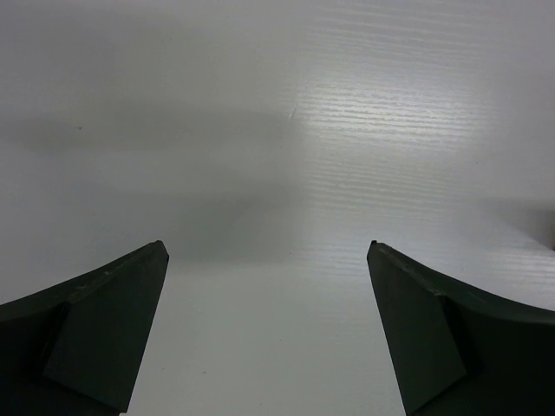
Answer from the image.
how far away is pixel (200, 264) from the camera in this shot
23.0 cm
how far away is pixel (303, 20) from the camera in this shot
18.9 cm
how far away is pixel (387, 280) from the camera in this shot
12.7 cm
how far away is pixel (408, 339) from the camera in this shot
10.7 cm
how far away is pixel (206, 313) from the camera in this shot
24.3 cm
